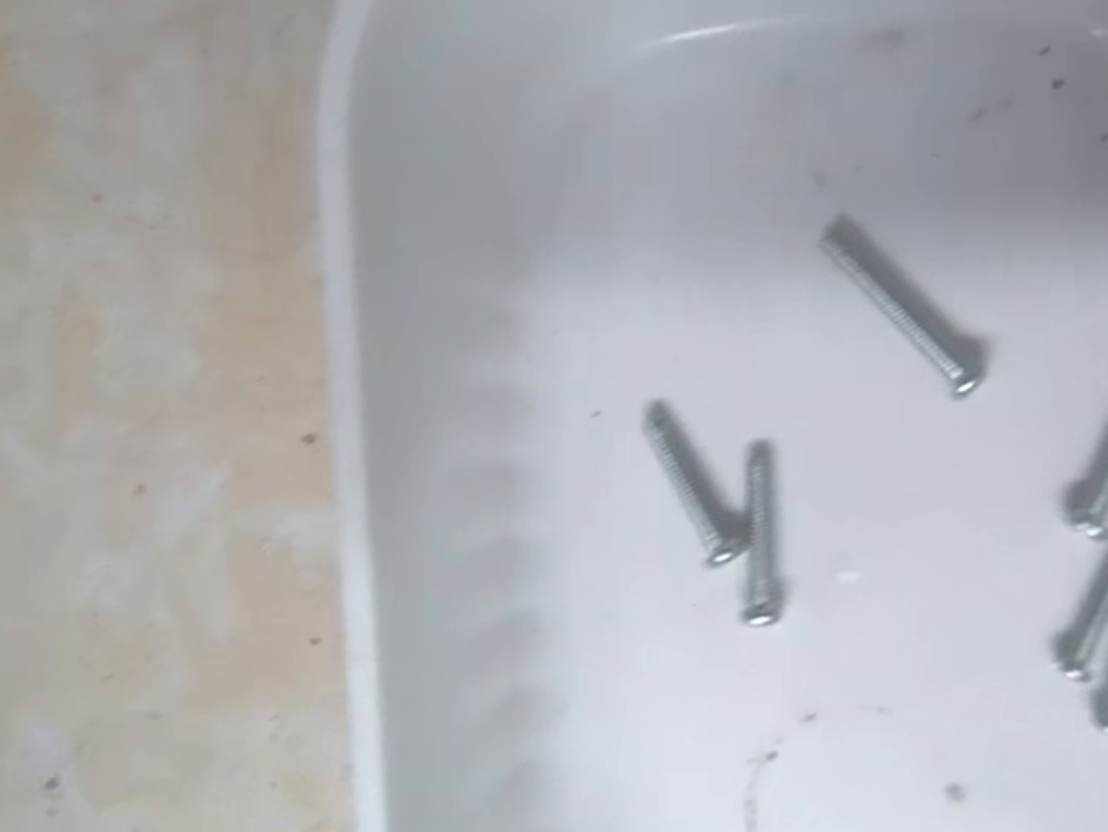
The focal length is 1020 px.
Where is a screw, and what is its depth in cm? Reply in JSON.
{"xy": [959, 358], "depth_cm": 21.0}
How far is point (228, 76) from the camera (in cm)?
23.3
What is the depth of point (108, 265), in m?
0.241
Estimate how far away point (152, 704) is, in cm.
24.7
